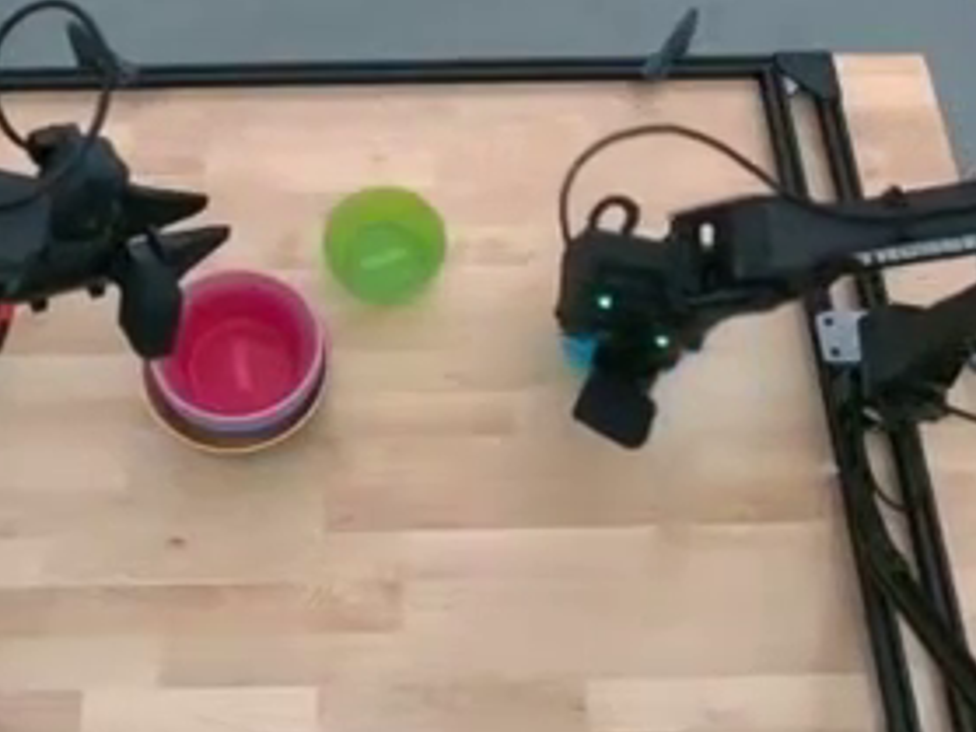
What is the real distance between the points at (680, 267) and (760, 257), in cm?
6.0
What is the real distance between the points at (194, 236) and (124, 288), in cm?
7.6
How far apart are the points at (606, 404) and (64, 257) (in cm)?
43.1
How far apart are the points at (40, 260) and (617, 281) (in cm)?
40.1
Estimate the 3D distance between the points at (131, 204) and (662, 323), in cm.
41.1
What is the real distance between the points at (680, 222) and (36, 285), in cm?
45.7
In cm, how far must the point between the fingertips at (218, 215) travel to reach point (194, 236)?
4.3
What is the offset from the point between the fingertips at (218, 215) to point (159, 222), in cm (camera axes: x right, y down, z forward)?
-4.4, 0.5, 0.1
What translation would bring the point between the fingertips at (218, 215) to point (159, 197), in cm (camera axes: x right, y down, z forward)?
-4.1, -1.2, -1.4
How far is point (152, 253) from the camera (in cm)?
73.9
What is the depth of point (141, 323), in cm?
70.7
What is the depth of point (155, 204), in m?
0.803
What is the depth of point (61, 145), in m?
0.720
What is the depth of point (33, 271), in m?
0.716
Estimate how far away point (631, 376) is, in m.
0.901
